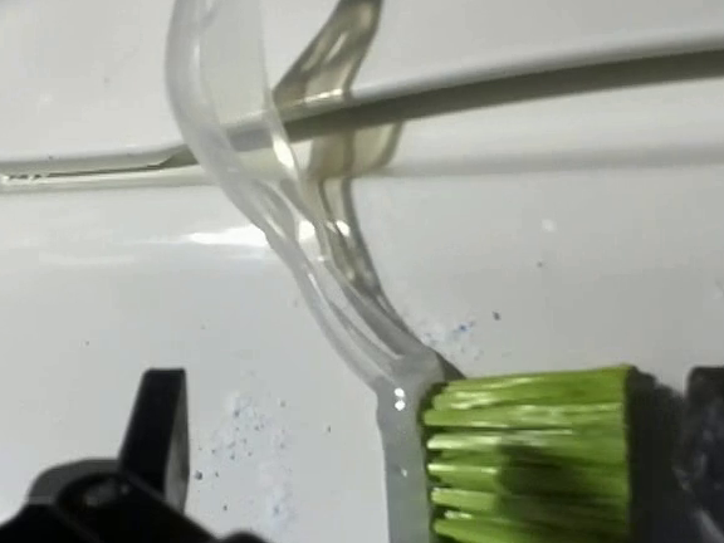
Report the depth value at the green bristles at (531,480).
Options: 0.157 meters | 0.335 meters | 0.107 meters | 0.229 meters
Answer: 0.229 meters
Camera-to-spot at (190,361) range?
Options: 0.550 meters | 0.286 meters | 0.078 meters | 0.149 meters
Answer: 0.286 meters
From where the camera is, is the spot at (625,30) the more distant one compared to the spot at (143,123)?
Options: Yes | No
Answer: No
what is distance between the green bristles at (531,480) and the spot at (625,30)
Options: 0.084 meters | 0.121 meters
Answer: 0.121 meters
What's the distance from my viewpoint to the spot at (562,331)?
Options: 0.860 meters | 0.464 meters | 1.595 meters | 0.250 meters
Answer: 0.250 meters
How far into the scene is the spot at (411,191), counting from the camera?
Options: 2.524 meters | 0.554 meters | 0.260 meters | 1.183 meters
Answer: 0.260 meters
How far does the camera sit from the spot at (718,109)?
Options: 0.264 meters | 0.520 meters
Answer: 0.264 meters
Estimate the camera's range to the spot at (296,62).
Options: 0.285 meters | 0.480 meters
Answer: 0.285 meters
